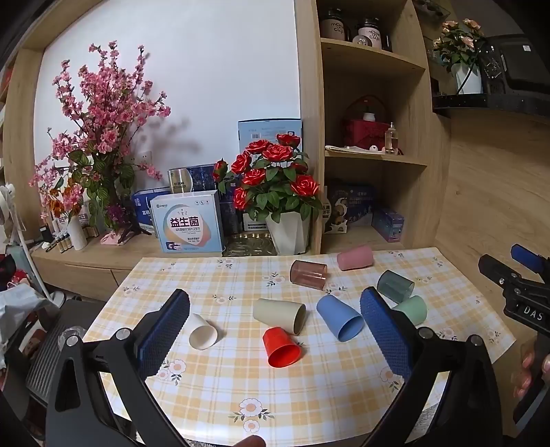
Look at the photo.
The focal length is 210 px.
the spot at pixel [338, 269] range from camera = 65 centimetres.
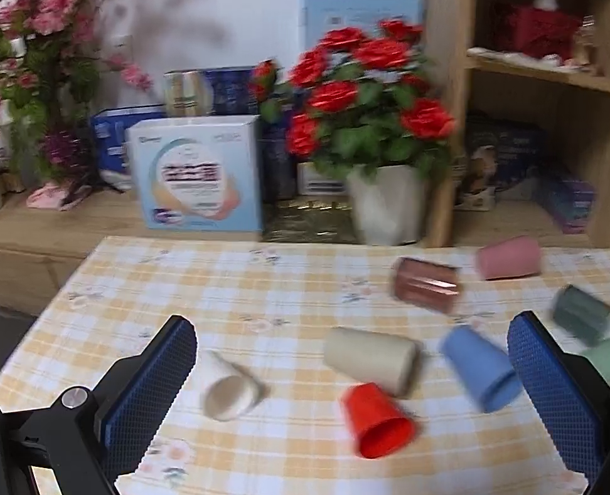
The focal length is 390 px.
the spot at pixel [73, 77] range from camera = 84 centimetres.
